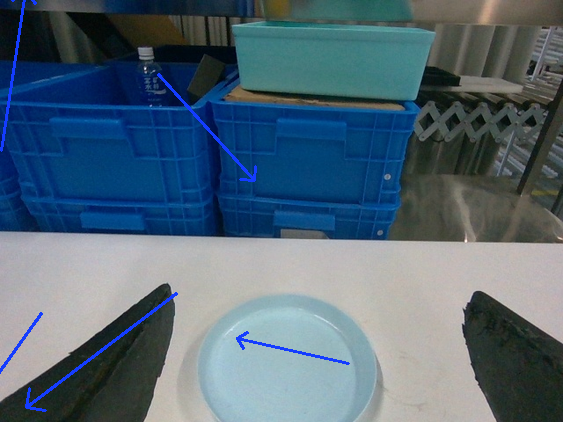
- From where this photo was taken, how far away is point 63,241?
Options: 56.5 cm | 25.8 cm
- 56.5 cm
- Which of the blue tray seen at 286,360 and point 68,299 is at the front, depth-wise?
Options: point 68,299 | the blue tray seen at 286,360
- the blue tray seen at 286,360
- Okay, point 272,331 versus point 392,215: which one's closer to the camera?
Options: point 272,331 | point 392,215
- point 272,331
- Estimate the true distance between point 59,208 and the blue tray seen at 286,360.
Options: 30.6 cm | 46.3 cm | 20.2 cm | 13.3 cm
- 46.3 cm
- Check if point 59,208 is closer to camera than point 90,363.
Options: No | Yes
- No
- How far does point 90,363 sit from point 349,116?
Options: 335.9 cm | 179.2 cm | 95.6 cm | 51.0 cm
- 51.0 cm
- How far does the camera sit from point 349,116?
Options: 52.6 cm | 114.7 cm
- 52.6 cm
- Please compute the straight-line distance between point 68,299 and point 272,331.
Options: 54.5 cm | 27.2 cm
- 27.2 cm
